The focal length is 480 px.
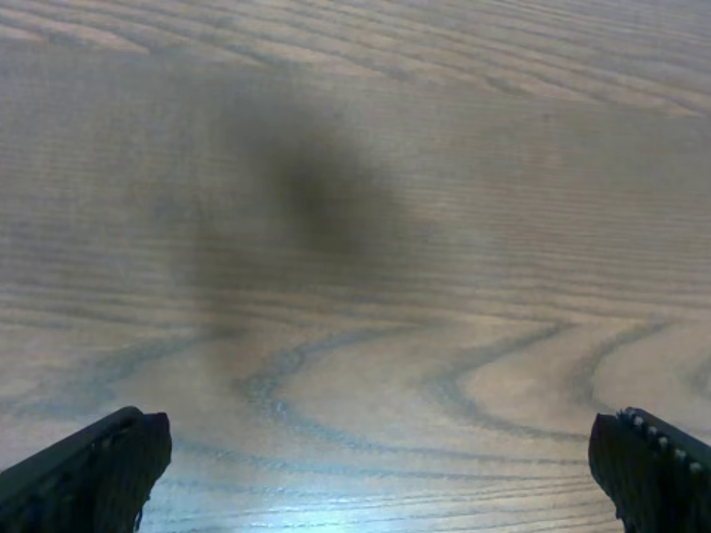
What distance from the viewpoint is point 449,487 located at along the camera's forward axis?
0.279 m

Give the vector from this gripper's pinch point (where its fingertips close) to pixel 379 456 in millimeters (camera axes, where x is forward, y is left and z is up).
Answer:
(182, -10, -76)

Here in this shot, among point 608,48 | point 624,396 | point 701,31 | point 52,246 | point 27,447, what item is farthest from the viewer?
point 701,31

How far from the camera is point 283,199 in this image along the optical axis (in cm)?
30.9

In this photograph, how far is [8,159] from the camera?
11.27 inches

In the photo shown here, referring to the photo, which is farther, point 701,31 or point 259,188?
point 701,31

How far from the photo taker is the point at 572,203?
1.139 ft

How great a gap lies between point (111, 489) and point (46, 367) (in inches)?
8.38

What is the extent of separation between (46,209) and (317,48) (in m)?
0.203

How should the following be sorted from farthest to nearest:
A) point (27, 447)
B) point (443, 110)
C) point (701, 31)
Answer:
point (701, 31) → point (443, 110) → point (27, 447)

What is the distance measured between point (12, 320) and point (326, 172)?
194 millimetres

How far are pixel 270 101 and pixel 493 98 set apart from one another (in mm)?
166

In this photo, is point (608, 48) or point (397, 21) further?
point (608, 48)

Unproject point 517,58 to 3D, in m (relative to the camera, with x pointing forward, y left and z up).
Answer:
(0.375, -0.129, 0.166)

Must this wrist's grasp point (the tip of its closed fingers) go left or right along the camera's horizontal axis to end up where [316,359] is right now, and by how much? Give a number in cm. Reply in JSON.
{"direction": "left", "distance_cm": 2.8}

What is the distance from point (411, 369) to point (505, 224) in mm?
123

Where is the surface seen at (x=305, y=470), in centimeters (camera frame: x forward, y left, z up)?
(26.8, 2.7, -11.3)

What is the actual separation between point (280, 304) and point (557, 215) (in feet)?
0.680

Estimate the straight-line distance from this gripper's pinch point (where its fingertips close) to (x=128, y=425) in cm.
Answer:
4.7

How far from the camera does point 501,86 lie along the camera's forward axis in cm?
36.4

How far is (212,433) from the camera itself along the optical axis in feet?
0.871

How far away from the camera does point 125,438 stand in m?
0.089

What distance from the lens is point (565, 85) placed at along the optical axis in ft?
1.236

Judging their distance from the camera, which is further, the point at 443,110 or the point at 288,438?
the point at 443,110

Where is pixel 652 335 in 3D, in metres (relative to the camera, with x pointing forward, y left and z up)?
(0.329, -0.212, -0.049)

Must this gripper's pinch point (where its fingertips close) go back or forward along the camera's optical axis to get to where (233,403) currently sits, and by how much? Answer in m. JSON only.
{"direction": "forward", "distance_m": 0.176}

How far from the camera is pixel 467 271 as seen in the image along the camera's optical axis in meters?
0.318
